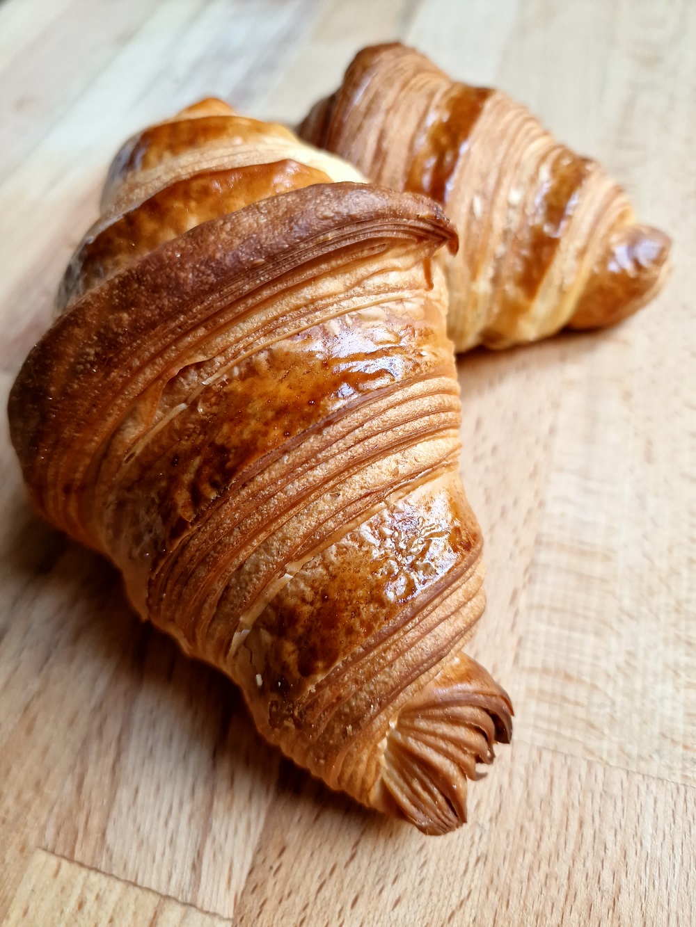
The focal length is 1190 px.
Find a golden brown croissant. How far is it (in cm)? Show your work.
Location: (277, 450)
Endpoints: (154, 128), (422, 829)
Size in the image = √((422 - 154)² + (829 - 128)²) = 750 px
Real size ≈ 13.0 cm
Depth = focal length · real size / size in the image = 1190 · 13.0 / 750 = 20.6 cm
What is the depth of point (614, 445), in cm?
27.0
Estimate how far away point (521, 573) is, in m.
0.25
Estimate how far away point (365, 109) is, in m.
0.27
